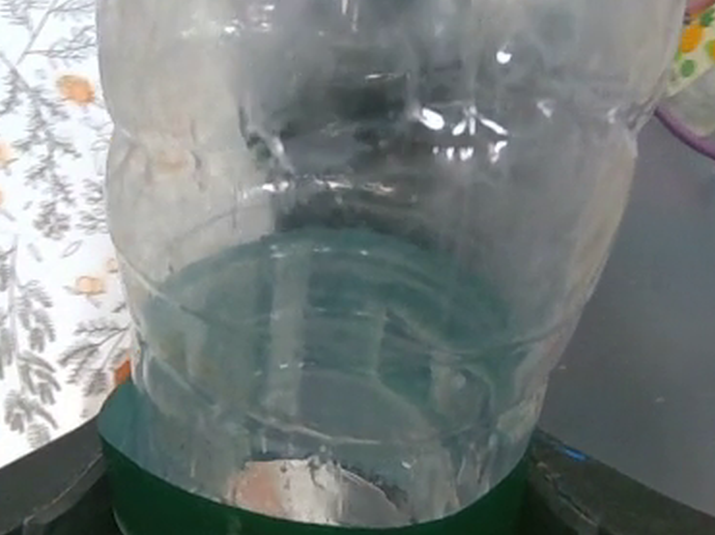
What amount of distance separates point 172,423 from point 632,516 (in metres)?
0.05

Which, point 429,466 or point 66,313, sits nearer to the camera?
point 429,466

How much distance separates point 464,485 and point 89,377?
0.31 meters

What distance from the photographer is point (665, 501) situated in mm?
85

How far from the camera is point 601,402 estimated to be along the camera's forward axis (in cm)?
52.7

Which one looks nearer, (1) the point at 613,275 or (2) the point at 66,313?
(2) the point at 66,313

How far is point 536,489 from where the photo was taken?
0.293 ft

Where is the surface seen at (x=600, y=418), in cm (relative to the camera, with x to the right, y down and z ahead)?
(16.5, 10.3, 51.8)

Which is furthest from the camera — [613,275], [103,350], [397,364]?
[613,275]

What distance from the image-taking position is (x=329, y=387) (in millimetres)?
79

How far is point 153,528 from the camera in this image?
84 millimetres

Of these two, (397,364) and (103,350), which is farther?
(103,350)

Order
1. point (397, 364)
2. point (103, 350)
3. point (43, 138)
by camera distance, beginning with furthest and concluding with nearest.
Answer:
point (43, 138)
point (103, 350)
point (397, 364)

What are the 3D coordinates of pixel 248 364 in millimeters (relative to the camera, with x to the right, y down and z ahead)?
(-11, 10, 78)

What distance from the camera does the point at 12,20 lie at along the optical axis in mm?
441

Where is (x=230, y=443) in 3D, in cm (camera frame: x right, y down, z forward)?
(-1.4, 1.9, 8.0)

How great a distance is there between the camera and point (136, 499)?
86 mm

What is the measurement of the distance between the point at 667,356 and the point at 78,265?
43.7cm

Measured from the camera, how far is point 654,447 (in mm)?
530

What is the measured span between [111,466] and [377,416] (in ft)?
0.12

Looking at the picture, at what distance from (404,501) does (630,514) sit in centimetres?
2.4

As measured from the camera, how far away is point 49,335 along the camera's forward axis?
361 mm
